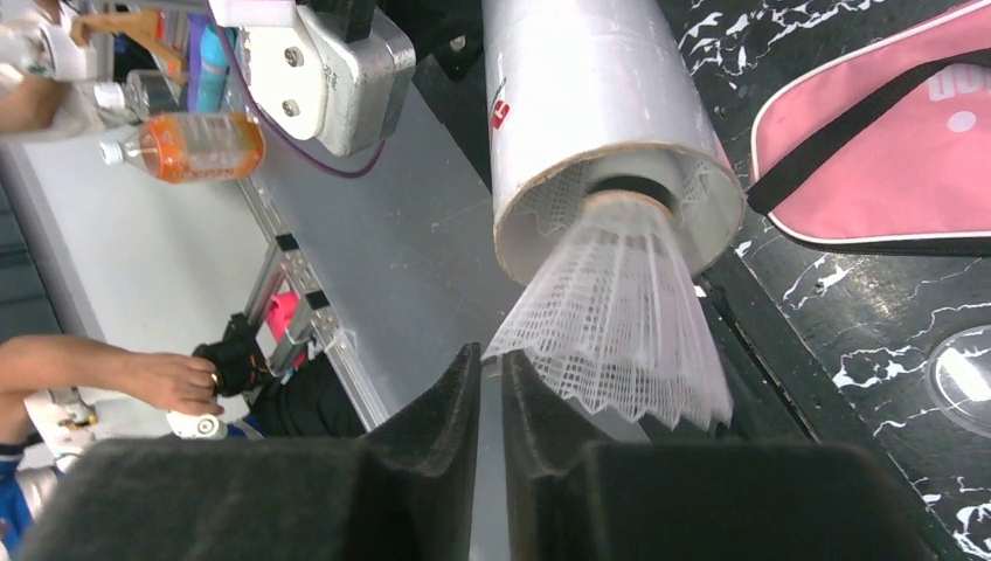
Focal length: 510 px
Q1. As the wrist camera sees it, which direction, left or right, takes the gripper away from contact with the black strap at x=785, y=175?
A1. Left

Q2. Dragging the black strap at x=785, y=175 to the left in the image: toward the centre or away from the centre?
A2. Toward the centre

